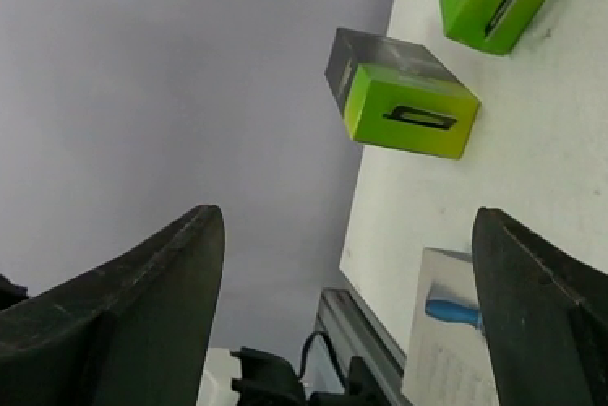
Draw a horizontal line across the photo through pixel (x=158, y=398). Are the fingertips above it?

Yes.

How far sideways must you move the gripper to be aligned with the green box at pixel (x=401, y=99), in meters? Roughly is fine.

Right by 0.05 meters.

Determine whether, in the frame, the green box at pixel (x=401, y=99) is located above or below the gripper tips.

Above.

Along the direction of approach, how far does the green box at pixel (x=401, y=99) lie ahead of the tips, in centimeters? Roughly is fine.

27 centimeters.

